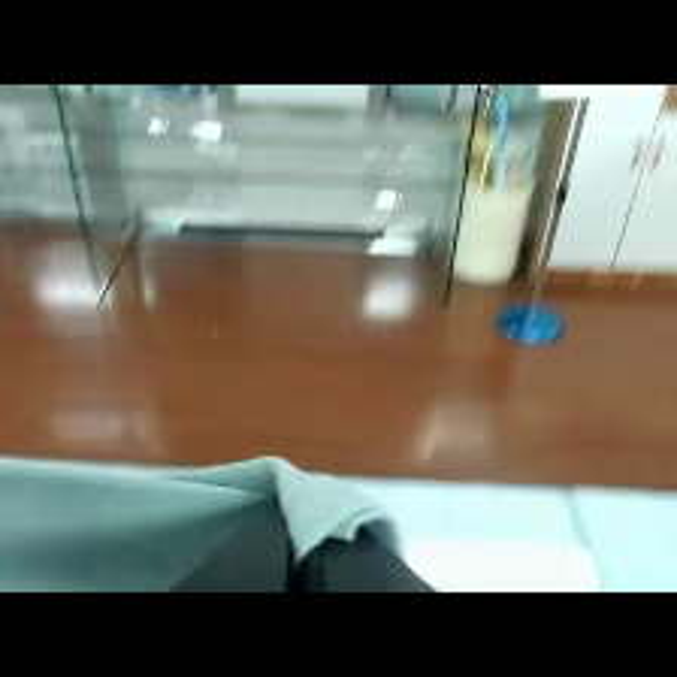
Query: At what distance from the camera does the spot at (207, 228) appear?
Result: ~63.4 inches
